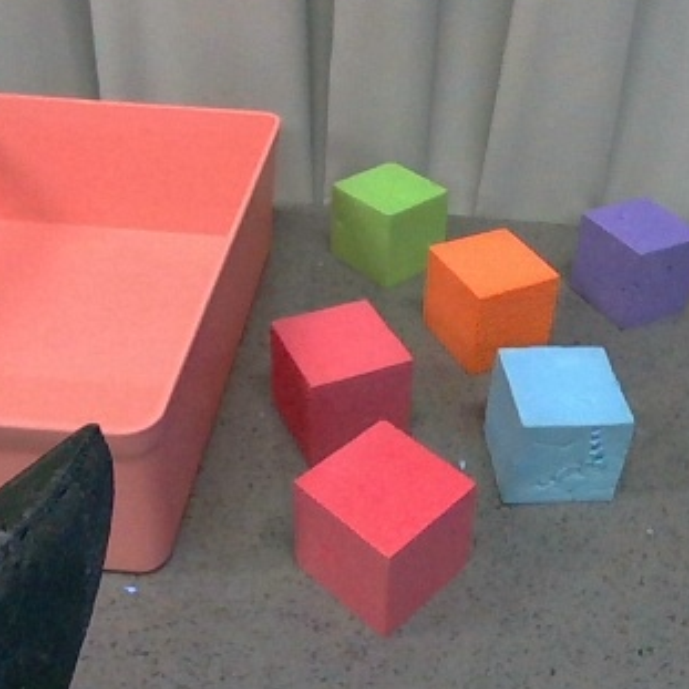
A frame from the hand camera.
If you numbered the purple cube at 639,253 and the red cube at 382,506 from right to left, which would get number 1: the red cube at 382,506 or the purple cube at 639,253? the purple cube
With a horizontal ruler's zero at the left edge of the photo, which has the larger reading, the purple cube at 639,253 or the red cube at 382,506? the purple cube
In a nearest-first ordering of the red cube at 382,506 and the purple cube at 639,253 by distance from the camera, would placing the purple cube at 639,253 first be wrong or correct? wrong
